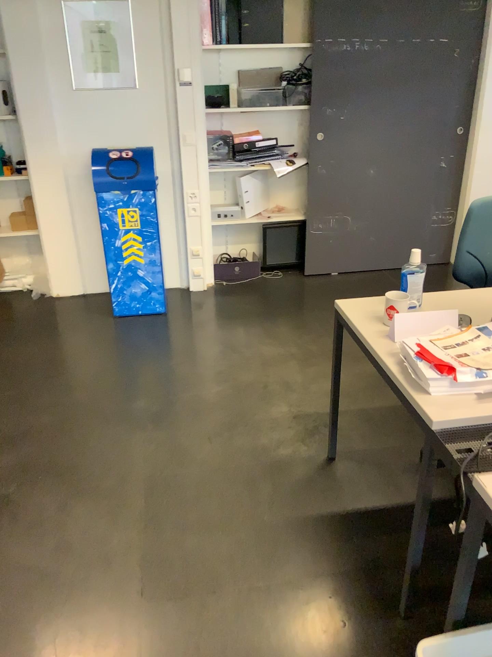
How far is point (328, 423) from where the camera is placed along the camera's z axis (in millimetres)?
2264

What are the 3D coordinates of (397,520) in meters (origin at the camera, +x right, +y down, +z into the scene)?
(0.57, 0.74, 2.03)

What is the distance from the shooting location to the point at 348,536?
1.96 m

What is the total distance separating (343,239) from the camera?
14.1 ft

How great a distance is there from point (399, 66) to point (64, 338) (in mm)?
2961

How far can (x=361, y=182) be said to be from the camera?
4152mm

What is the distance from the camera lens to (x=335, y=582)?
178 cm

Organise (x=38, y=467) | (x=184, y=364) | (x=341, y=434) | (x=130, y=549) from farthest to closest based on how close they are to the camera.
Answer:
(x=184, y=364), (x=341, y=434), (x=38, y=467), (x=130, y=549)

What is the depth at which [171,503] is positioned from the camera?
7.01 ft

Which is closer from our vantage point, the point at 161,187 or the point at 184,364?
the point at 184,364

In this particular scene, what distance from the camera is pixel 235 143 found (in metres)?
4.05

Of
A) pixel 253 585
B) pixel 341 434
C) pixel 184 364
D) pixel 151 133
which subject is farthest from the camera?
pixel 151 133

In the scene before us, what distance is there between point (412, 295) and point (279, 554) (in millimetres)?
1009

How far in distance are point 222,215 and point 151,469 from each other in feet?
8.26

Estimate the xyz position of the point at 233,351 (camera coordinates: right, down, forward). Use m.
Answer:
(-0.07, 0.18, 3.27)

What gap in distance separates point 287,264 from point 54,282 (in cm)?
185

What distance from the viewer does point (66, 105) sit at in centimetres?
356

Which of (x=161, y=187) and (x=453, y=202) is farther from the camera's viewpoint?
(x=453, y=202)

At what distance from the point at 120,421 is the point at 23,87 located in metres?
2.36

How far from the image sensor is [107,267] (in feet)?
12.0

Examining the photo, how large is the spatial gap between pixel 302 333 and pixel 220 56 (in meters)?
2.08

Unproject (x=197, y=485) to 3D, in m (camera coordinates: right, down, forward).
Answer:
(-0.19, 0.67, 2.23)

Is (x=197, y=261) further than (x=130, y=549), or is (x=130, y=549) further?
(x=197, y=261)
